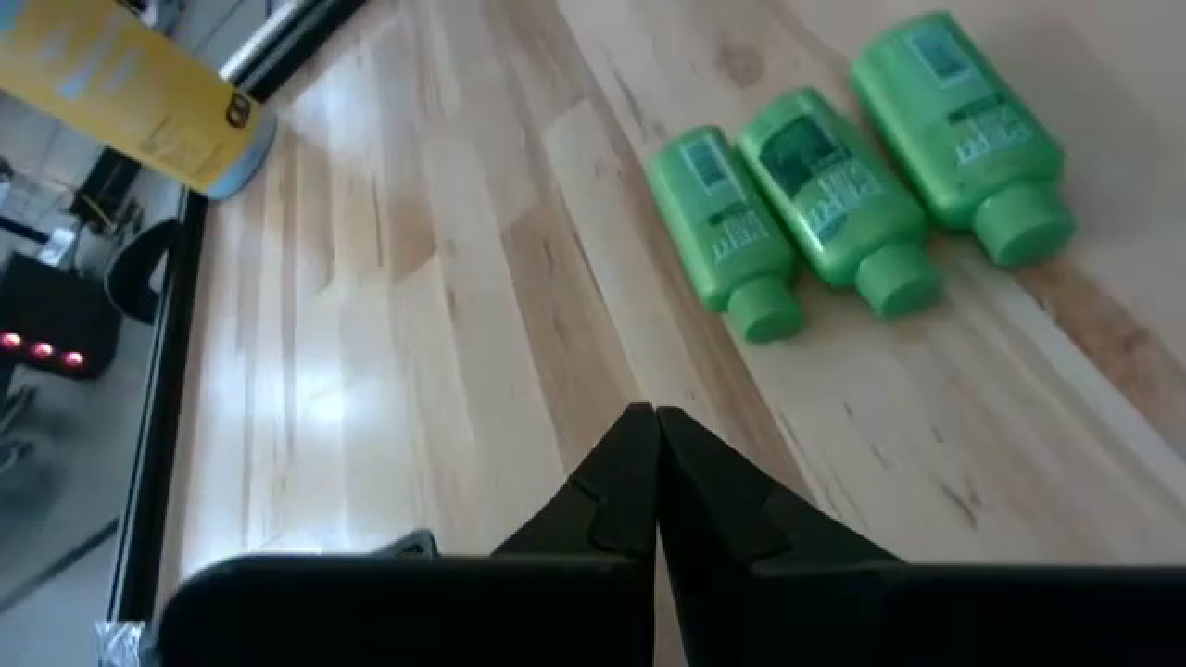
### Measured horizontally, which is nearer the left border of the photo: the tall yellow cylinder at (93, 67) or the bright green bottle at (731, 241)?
the tall yellow cylinder

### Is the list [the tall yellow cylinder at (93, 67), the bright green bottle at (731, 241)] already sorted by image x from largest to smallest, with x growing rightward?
no

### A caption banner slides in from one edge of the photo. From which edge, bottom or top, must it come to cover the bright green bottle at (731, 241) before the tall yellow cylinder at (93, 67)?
bottom

